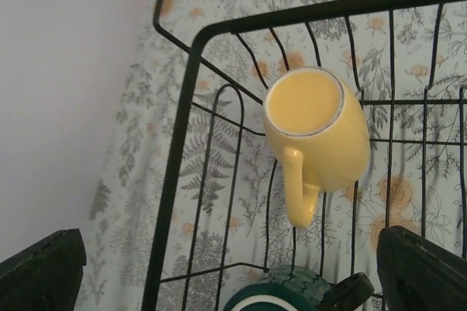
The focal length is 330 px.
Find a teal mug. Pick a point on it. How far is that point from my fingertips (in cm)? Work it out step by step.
Where the fingertips would meet: pixel (228, 246), depth ≈ 9.5 cm
Teal mug: pixel (288, 288), depth ≈ 23.2 cm
Forward = object depth - fingertip depth = 23.2 - 9.5 = 13.7 cm
Right of the fingertips ≈ 4.5 cm
Down from the fingertips ≈ 8.0 cm
Distance = sqrt(forward^2 + right^2 + down^2) = sqrt(13.7^2 + 4.5^2 + 8.0^2) = 16.5 cm
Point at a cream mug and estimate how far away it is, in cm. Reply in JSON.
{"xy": [313, 114], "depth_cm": 21.9}
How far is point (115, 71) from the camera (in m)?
0.49
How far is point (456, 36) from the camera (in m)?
0.31
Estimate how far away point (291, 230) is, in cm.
33.8
